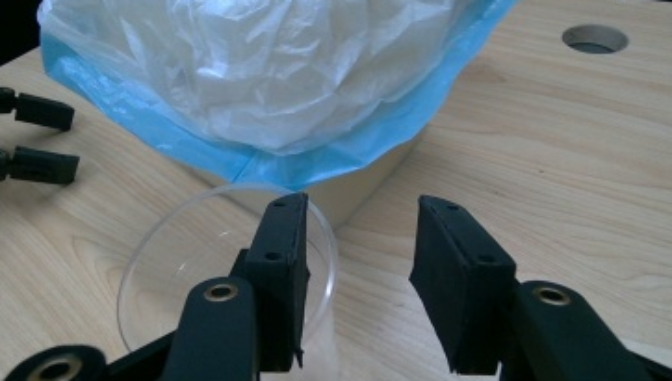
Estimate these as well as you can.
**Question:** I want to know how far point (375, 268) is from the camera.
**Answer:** From where the picture was taken, point (375, 268) is about 9 inches away.

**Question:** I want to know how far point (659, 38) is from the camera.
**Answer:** From where the picture was taken, point (659, 38) is about 13 inches away.

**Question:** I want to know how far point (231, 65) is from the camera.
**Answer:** From where the picture was taken, point (231, 65) is about 5 inches away.

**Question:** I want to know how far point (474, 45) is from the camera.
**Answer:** From where the picture was taken, point (474, 45) is about 8 inches away.

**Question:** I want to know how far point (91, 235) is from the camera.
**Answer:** From where the picture was taken, point (91, 235) is about 11 inches away.

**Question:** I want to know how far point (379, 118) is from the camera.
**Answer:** From where the picture was taken, point (379, 118) is about 7 inches away.

